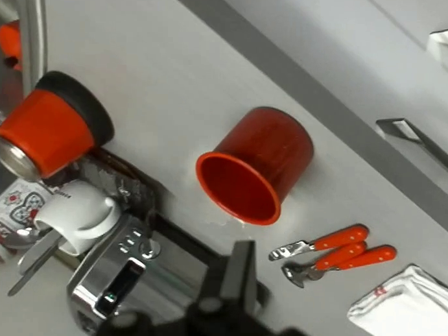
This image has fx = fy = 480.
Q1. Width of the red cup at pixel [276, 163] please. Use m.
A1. 0.077

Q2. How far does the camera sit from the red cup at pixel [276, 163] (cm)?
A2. 42.5

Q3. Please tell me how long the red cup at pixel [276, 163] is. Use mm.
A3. 112

